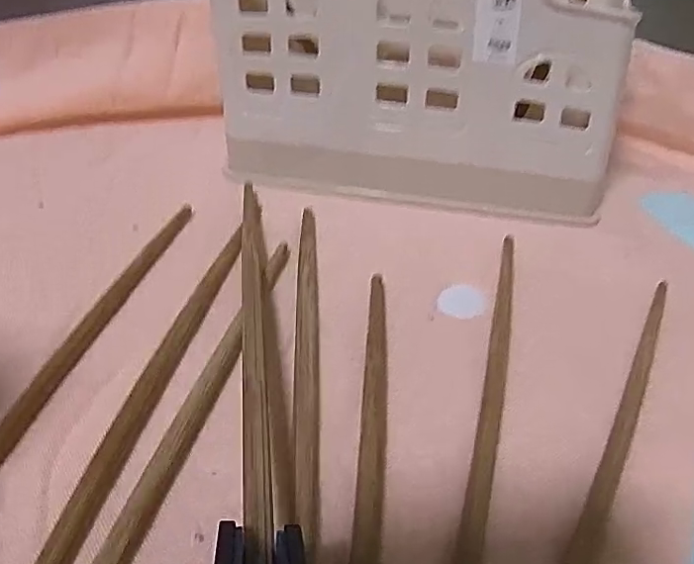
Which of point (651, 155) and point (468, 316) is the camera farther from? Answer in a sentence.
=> Of point (651, 155) and point (468, 316), the one sitting further away is point (651, 155).
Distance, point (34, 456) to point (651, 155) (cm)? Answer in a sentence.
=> The real-world distance between point (34, 456) and point (651, 155) is approximately 38.5 cm.
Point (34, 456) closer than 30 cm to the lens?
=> Yes
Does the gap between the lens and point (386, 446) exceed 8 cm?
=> Yes
